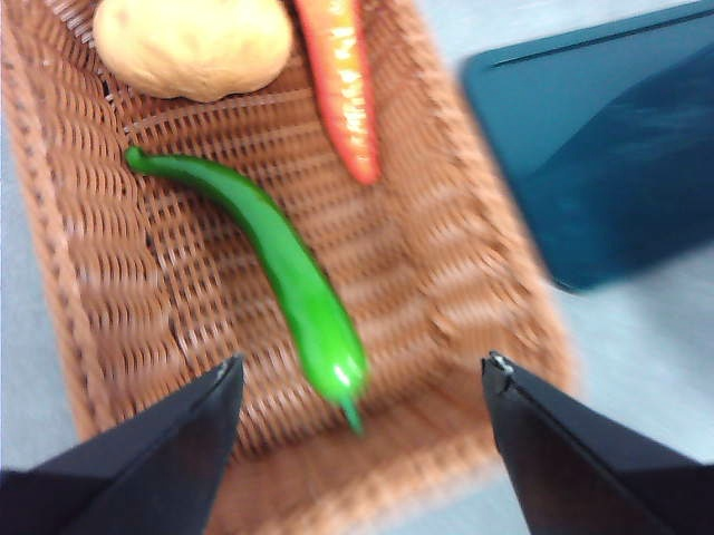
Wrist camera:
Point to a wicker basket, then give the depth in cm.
(99, 301), 20.1 centimeters
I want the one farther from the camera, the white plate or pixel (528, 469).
This image doesn't seem to have a white plate in it.
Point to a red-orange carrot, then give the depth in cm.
(340, 84), 26.0 centimeters
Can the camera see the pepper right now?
Yes
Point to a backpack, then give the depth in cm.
I can't find the backpack in this picture.
